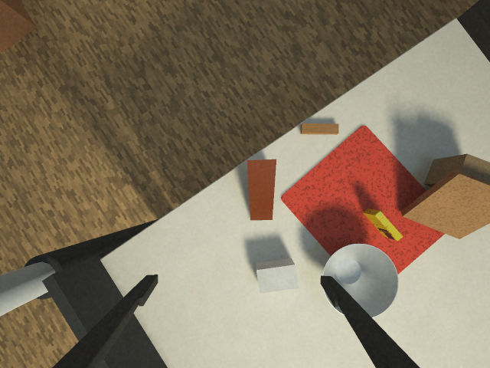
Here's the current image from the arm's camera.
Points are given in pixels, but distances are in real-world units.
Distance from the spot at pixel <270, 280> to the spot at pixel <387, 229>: 0.23 meters
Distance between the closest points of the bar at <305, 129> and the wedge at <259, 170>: 0.09 meters
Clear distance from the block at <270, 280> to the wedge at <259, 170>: 0.08 meters
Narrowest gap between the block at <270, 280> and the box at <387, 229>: 0.17 meters
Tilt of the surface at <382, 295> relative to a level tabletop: 50°
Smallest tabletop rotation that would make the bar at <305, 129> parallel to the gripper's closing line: 1°
